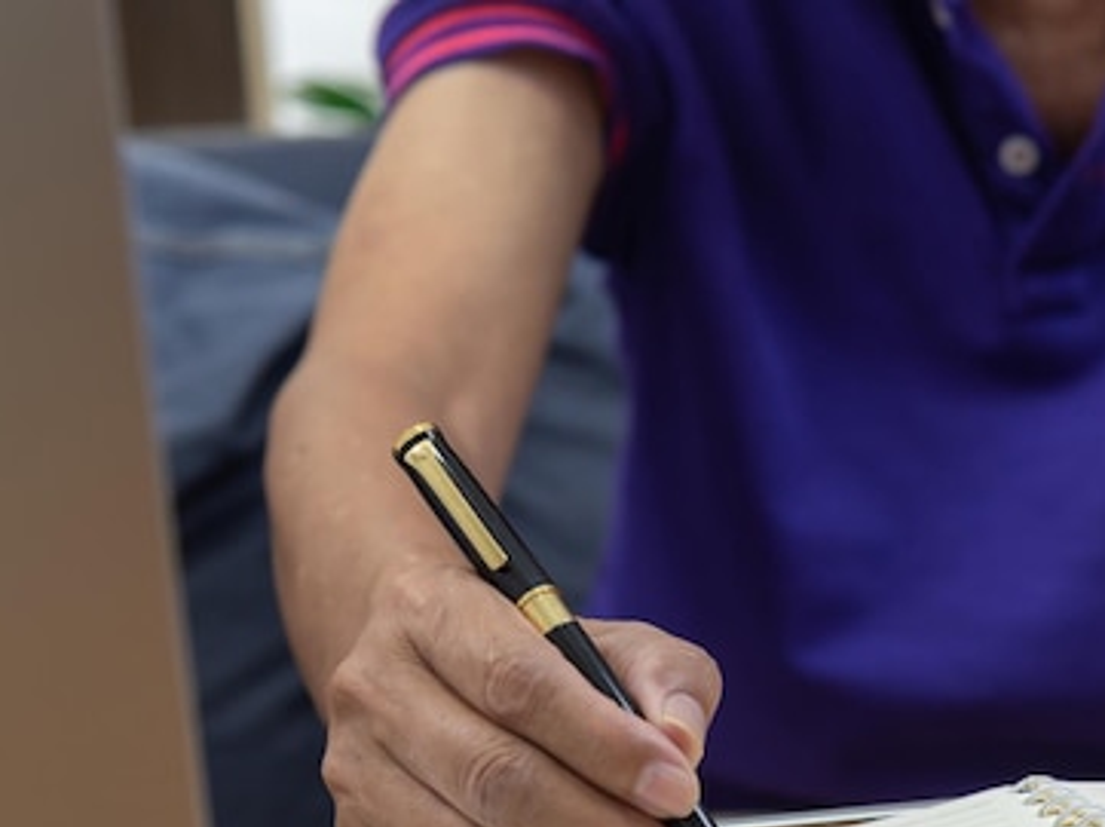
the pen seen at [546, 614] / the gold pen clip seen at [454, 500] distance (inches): 1.3
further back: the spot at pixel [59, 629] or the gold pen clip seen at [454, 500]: gold pen clip seen at [454, 500]
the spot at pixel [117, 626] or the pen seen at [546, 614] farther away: pen seen at [546, 614]
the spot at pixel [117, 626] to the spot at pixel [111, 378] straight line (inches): 1.5
